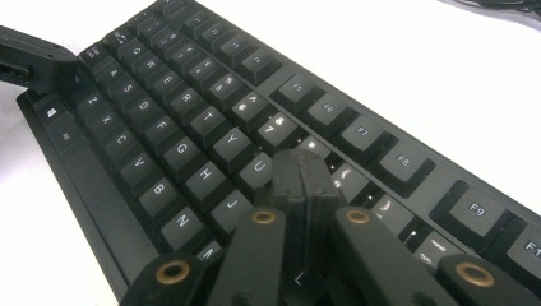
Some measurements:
the spot at 172,126 distance from lens	133 mm
the spot at 500,163 distance from lens	122 mm
the spot at 442,219 distance from lens	96 mm
the spot at 403,46 distance from lens	164 mm
